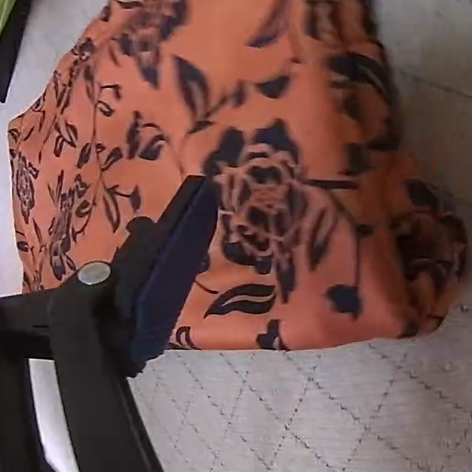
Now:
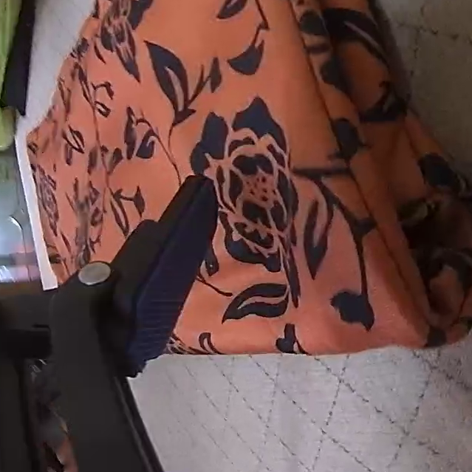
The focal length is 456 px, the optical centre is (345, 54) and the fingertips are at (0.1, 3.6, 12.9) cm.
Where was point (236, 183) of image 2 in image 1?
[246, 190]
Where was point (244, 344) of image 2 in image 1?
[223, 339]
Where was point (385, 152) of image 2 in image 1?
[383, 174]
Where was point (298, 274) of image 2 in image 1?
[295, 271]
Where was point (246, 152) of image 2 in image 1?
[260, 164]
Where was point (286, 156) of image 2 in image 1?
[298, 170]
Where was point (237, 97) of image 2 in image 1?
[258, 116]
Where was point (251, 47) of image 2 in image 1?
[278, 75]
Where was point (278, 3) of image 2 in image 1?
[310, 42]
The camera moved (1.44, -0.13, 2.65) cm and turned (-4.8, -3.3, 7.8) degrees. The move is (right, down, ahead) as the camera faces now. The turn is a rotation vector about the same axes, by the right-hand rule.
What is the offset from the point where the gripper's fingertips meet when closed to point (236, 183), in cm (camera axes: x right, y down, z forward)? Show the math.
Same point in image 1: (246, 190)
Lens distortion: small
Without the rotation = (246, 190) rotated by (4.8, 3.3, -7.8) degrees = (291, 158)
Parallax in x = 291 - 236 = 55 px
Pixels from centre = 291 - 345 = -54 px
Depth = (focal length * move right - pixels from centre * move ahead) / parallax = (456 * 1.44 - (-54) * 2.65) / 55 = (656.64 - (-143.1)) / 55 = 799.74 / 55 = 14.5 cm
Right of the camera: about -3.6 cm
Down from the camera: about 4.3 cm
From the fingertips = (right, down, depth) - fingertips = (-3.6, 4.3, 14.5) - (0.1, 3.6, 12.9) = (-3.7, 0.7, 1.6) cm
Between the fingers? maybe
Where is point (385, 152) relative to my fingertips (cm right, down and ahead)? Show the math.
Same point in image 1: (383, 174)
Lens distortion: small
Without the rotation = (383, 174) rotated by (4.8, 3.3, -7.8) degrees = (422, 127)
Parallax in x = 422 - 385 = 37 px
Pixels from centre = 422 - 345 = 77 px
Depth = (focal length * move right - pixels from centre * move ahead) / parallax = (456 * 1.44 - 77 * 2.65) / 37 = (656.64 - 204.05) / 37 = 452.59 / 37 = 12.2 cm
Right of the camera = (x - centre x) * depth / focal length = (385 - 345) * 12.2 / 456 = 1.1 cm
Down from the camera = (y - centre y) * depth / focal length = (152 - 54) * 12.2 / 456 = 2.6 cm
From the fingertips = (right, down, depth) - fingertips = (1.1, 2.6, 12.2) - (0.1, 3.6, 12.9) = (1.0, -1.0, -0.7) cm
Between the fingers? maybe
